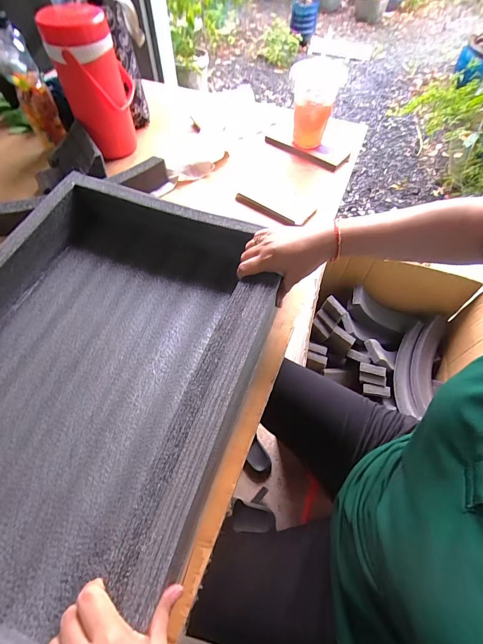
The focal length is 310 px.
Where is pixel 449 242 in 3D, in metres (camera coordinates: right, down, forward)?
(0.247, -0.093, 0.376)

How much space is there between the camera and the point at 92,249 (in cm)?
56.1

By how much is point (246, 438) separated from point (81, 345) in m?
0.274

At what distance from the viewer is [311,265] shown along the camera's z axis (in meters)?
0.434

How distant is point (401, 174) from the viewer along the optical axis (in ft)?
7.390

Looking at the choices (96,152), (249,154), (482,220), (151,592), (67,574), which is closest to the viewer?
(151,592)

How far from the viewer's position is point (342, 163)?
74.9 centimetres

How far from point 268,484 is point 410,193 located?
6.675 feet

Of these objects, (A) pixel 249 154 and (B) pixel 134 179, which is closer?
(B) pixel 134 179

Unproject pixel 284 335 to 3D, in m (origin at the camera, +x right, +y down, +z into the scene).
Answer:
(0.070, 0.024, 0.511)

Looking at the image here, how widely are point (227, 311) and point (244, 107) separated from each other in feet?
2.122

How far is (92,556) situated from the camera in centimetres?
32.7

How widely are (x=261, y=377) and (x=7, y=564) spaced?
355 mm

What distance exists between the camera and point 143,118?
0.816 meters

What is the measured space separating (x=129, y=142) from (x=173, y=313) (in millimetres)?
481

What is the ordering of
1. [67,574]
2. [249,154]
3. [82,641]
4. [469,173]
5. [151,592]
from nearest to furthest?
1. [82,641]
2. [151,592]
3. [67,574]
4. [249,154]
5. [469,173]

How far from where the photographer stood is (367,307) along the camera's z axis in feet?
3.440

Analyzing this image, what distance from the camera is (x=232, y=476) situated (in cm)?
39.5

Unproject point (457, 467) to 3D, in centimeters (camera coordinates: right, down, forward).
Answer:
(15.1, 10.3, 21.5)

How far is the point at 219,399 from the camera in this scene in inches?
13.83

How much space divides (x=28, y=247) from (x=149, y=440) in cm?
35.1

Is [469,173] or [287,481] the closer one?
[287,481]
